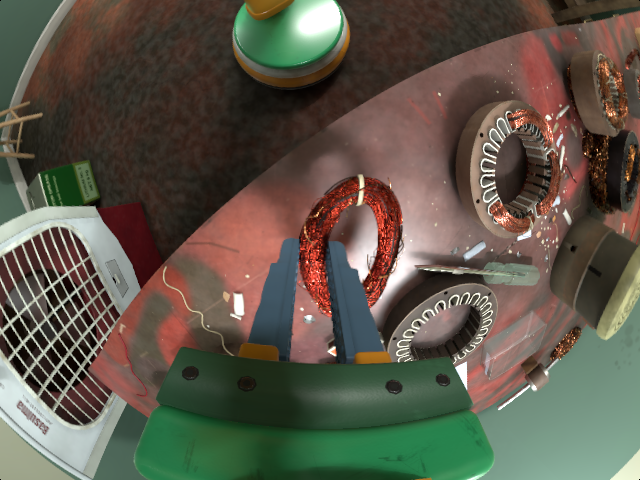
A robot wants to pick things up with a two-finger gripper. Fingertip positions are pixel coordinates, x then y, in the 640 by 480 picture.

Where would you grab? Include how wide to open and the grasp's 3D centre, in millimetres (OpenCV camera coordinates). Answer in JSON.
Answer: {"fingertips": [[491, 241], [502, 191]], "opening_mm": 52, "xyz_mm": [173, -22, 189]}

